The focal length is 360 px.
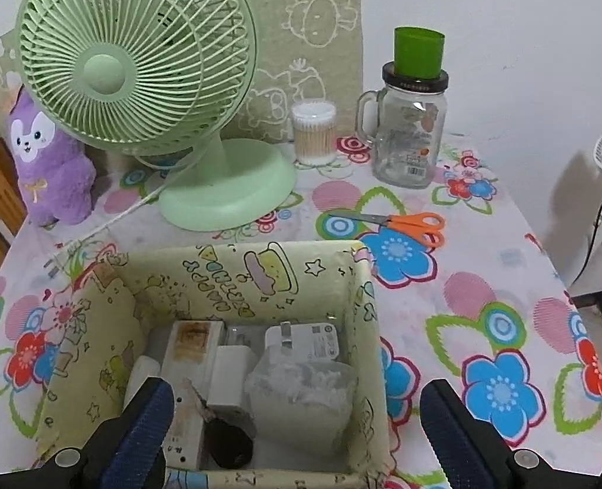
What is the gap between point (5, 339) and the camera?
313mm

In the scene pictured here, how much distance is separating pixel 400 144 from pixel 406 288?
0.16m

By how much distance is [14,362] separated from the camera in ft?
0.95

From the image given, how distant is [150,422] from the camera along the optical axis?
0.288 ft

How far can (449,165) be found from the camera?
463 mm

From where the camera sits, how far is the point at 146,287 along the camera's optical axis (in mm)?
264

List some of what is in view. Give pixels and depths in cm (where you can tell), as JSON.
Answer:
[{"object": "clear bag", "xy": [302, 395]}, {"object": "black key fob", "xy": [228, 443], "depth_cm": 22.1}, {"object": "white charger", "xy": [232, 373], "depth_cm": 23.4}, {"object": "white adapter", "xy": [309, 346], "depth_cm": 22.2}, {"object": "pale yellow cartoon-print box", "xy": [360, 332], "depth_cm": 20.0}]

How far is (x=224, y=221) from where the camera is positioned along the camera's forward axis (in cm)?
39.7

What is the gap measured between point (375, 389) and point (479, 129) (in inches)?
20.74

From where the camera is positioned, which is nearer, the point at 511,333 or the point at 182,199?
the point at 511,333

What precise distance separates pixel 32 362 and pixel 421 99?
0.49m

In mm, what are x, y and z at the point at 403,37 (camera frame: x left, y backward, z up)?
(-101, -310, 208)

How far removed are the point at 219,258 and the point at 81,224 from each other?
317mm

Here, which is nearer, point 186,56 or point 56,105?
point 186,56

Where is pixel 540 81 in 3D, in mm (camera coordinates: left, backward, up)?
(-395, -465, 286)

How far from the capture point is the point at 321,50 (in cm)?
43.5

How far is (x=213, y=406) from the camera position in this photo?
22.3 centimetres

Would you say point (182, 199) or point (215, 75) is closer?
point (215, 75)
